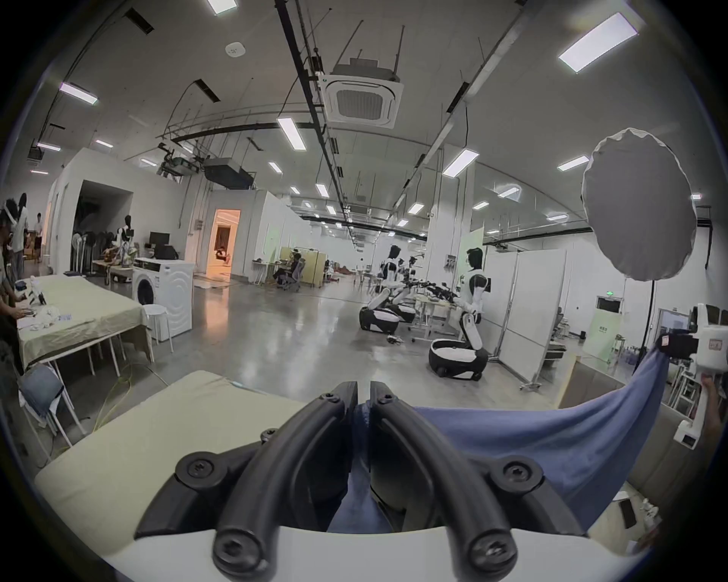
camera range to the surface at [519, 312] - 2.65 metres
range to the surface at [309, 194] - 7.97 metres
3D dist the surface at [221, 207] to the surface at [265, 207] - 1.74 metres
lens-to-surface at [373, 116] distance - 2.40 metres
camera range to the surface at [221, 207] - 6.04 metres
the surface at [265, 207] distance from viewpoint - 6.32 metres
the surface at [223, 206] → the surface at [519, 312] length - 8.59 metres
